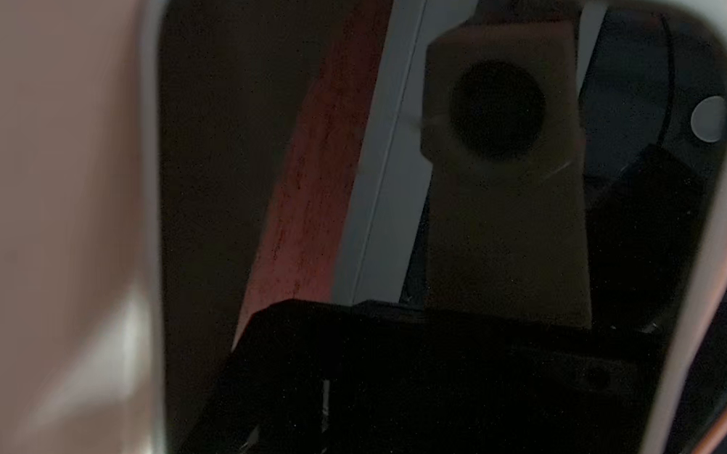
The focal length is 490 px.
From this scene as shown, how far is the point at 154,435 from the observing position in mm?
82

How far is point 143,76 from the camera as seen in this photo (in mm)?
69

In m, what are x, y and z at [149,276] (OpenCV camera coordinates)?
(-0.032, 0.007, 0.077)

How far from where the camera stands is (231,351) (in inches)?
3.62

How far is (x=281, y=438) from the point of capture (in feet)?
0.296

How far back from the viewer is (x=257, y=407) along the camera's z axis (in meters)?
0.090

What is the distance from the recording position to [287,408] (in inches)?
3.54

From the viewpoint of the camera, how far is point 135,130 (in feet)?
0.236

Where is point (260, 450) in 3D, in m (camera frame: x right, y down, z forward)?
(-0.019, 0.039, 0.090)

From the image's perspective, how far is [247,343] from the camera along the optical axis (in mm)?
91

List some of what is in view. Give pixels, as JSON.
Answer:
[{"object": "grey-cased phone", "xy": [433, 315]}]
